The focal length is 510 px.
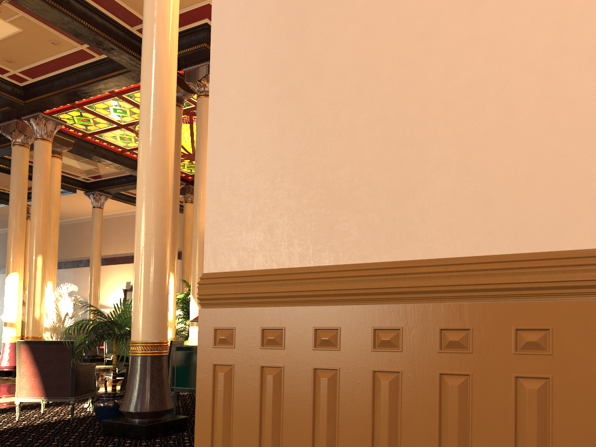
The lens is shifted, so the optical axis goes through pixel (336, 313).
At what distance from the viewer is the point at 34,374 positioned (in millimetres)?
5667

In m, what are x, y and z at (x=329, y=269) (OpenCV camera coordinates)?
(-0.04, -0.22, 2.51)

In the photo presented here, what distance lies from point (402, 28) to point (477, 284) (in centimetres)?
129

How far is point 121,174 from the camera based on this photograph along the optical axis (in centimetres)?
1656

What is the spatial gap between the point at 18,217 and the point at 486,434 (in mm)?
12820

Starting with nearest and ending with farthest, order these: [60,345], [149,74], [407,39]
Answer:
[407,39] < [149,74] < [60,345]

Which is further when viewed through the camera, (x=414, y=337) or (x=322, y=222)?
(x=322, y=222)

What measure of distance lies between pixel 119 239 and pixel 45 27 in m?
14.4

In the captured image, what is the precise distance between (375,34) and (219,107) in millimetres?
970

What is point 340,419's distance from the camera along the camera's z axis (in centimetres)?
244

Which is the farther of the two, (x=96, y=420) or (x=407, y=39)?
(x=96, y=420)

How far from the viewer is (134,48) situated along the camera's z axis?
8934 mm

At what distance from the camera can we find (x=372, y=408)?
2368mm

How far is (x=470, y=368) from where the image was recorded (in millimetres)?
2177

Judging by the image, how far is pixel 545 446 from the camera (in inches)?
80.2

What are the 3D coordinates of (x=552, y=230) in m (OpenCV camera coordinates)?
(0.87, -0.34, 2.07)

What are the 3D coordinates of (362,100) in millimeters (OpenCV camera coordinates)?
(106, -1048, 2487)

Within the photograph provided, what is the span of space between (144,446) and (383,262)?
3.15 m

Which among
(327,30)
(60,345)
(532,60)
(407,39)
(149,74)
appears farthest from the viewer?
(60,345)

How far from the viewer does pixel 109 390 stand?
28.8ft

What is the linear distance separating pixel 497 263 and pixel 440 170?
1.67 ft

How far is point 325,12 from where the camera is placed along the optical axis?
8.55 feet
